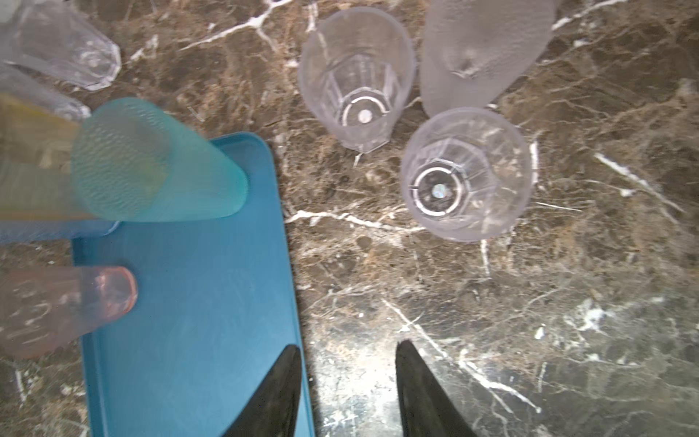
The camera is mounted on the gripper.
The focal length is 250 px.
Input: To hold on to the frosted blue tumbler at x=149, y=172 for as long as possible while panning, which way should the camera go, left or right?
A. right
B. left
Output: B.
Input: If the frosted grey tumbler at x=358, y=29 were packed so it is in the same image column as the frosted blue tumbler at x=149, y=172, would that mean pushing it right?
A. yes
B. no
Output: B.
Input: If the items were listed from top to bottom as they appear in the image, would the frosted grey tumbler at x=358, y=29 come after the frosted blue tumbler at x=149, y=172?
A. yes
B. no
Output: B.
